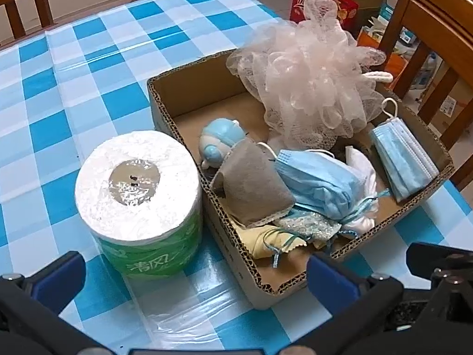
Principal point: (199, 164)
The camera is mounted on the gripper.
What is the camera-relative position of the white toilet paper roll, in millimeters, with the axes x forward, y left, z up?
250, 42, -16
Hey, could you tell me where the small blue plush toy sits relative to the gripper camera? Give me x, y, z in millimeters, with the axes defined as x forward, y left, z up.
324, -21, 30
